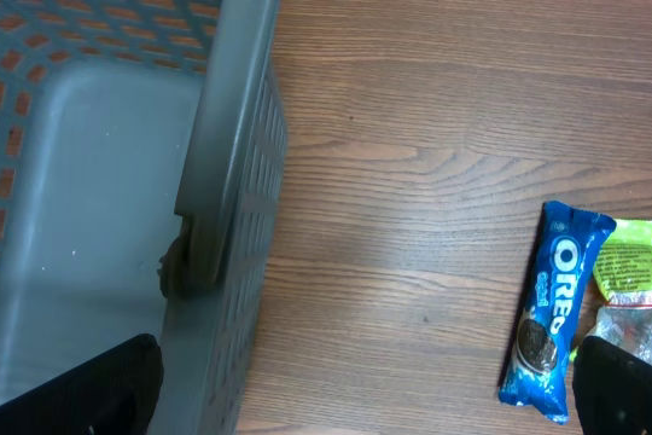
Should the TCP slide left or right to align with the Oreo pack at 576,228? Right, judging by the image.
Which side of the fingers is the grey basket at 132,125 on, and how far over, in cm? Roughly 22.7cm left for the grey basket at 132,125.
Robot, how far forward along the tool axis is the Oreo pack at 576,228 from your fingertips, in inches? 10.0in from the fingertips.
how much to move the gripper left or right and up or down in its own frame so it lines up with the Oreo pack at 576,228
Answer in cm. It's 20.0cm right and 9.7cm down in the gripper's frame.
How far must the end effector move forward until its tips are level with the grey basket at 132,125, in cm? 31.2cm in the pointing direction.
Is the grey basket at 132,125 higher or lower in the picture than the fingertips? In the picture, the grey basket at 132,125 appears higher than the fingertips.
